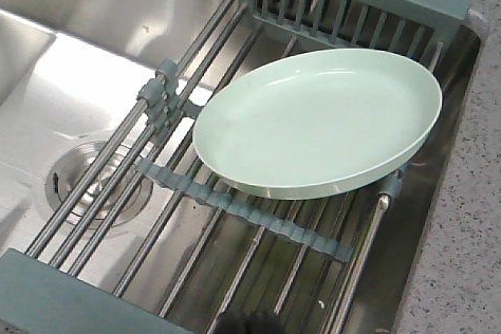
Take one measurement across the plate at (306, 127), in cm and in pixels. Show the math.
Real size: about 17.6 cm
Edges: (200, 156), (440, 91)
Apparent size = sqrt((440 - 200)^2 + (156 - 91)^2) = 249 px
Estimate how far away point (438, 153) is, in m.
0.36
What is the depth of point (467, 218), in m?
0.33
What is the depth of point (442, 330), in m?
0.29
